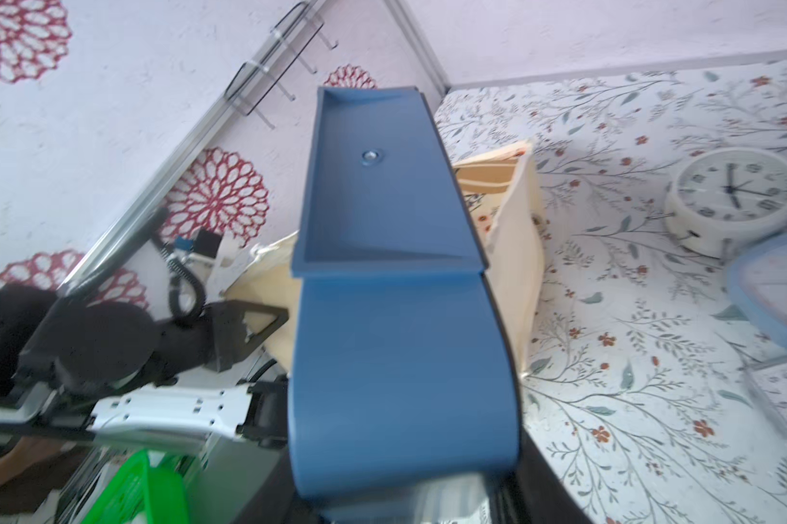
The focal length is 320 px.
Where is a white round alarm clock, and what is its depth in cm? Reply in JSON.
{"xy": [734, 198], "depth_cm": 34.6}
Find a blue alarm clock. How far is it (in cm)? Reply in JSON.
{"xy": [785, 294], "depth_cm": 30.1}
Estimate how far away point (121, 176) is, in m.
0.546
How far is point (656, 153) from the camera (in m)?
0.465
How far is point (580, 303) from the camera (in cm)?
42.3
